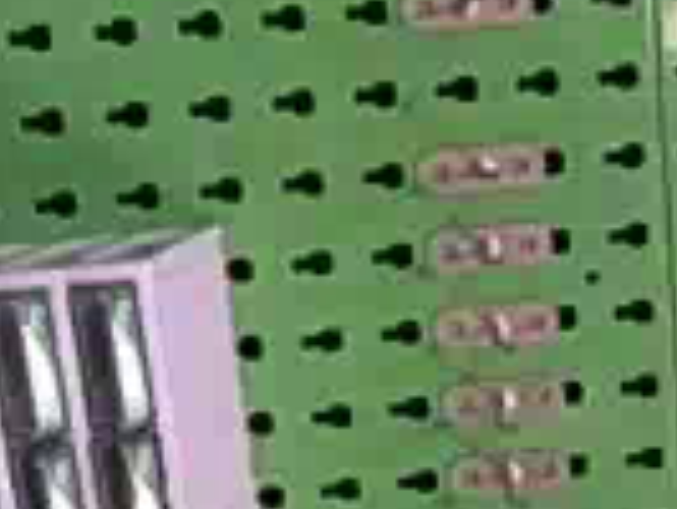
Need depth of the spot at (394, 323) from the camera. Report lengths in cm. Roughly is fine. 70
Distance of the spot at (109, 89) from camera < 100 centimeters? yep
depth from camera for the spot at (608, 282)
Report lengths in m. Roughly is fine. 0.68
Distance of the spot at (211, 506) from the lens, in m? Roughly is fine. 0.62
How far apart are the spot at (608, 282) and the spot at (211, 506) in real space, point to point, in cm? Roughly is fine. 27
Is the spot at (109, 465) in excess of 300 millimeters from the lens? yep
